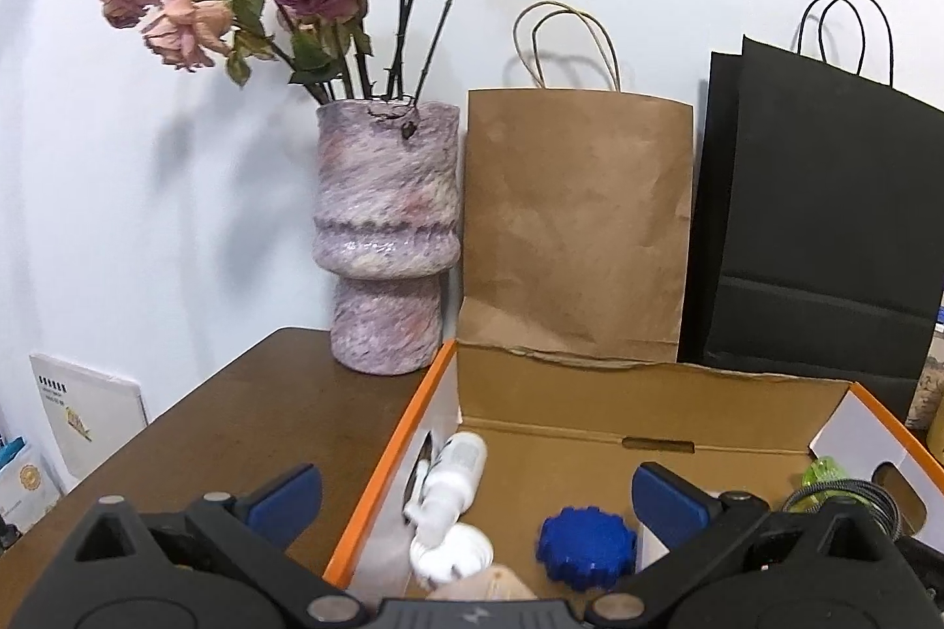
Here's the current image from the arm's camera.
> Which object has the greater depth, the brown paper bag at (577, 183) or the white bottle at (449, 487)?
brown paper bag
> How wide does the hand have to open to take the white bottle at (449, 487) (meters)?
0.028
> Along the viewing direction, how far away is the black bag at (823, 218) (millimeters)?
313
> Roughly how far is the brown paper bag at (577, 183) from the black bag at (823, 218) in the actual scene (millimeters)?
215
